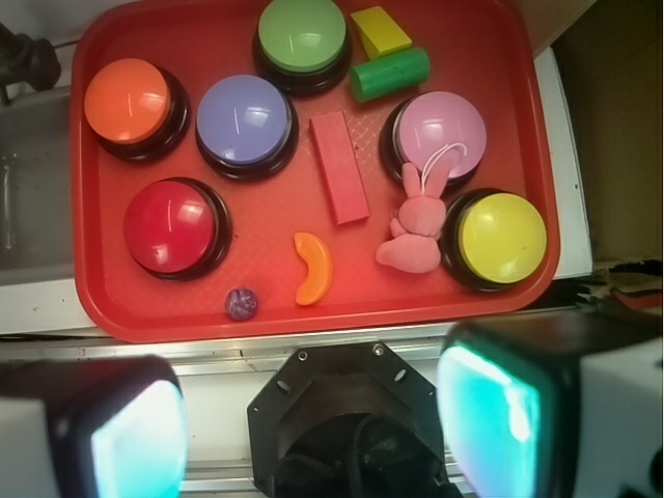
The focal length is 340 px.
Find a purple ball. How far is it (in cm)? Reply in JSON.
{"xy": [242, 303], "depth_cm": 27.2}
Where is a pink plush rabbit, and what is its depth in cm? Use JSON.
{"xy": [415, 227], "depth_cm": 26.3}
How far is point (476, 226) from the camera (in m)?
0.264
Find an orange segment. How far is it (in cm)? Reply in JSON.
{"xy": [312, 267], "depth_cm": 28.6}
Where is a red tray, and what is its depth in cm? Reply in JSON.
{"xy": [93, 301], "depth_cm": 27.7}
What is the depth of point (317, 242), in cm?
28.6
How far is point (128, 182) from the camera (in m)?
0.292
